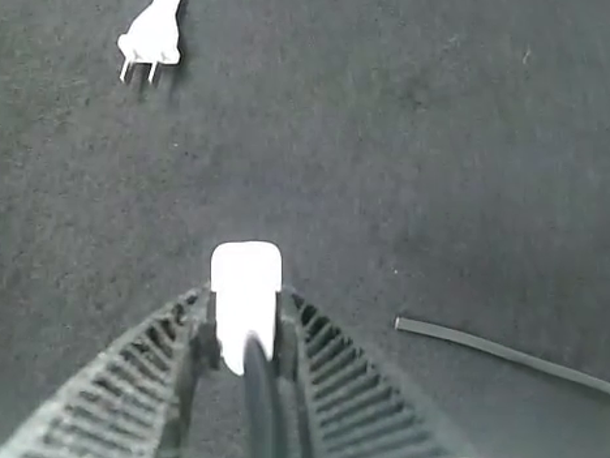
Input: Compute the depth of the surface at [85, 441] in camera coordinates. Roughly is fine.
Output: Depth: 3 inches.
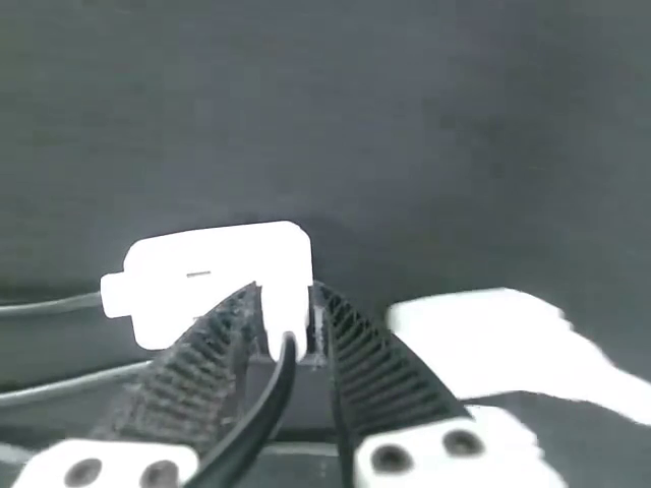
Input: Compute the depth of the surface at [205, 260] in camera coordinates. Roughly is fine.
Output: Depth: 5 inches.
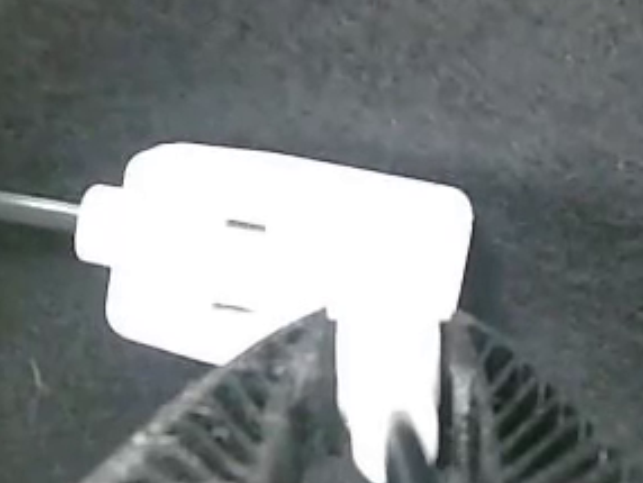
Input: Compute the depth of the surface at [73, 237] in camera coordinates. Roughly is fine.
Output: Depth: 7 inches.
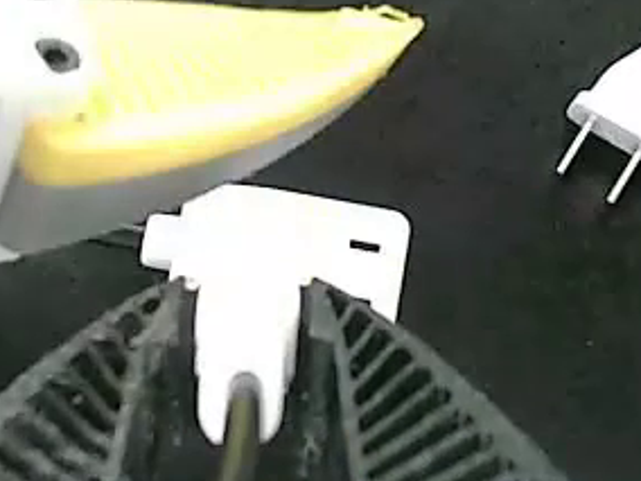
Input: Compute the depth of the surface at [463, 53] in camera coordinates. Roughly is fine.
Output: Depth: 9 inches.
